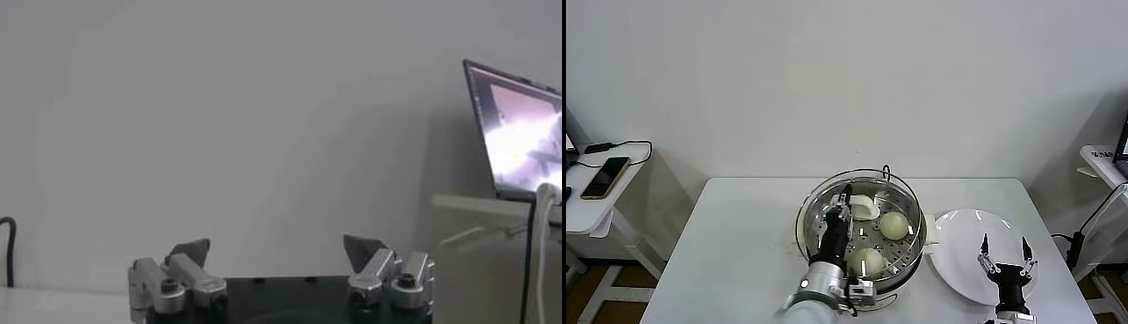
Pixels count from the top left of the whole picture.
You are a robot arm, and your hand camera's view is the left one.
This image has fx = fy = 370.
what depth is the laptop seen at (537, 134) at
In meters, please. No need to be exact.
Approximately 0.64 meters

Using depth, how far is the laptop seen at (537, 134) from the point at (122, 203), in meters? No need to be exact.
Approximately 0.69 meters

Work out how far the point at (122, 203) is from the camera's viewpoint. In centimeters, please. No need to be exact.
Approximately 53 centimeters

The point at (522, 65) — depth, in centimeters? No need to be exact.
Approximately 77 centimeters

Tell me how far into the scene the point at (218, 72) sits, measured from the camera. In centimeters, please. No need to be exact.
Approximately 57 centimeters

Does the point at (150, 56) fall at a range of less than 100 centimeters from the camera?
Yes

